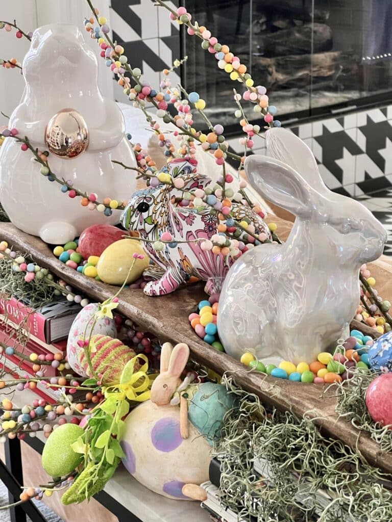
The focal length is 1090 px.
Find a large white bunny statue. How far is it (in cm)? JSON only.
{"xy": [299, 267], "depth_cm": 102.1}
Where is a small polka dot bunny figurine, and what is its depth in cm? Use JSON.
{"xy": [174, 432], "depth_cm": 106.4}
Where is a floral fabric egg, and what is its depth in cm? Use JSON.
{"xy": [86, 331], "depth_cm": 115.6}
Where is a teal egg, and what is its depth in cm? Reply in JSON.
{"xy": [210, 409], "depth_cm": 104.6}
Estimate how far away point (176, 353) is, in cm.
105.9
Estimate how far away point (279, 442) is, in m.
0.989
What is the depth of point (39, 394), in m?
1.262
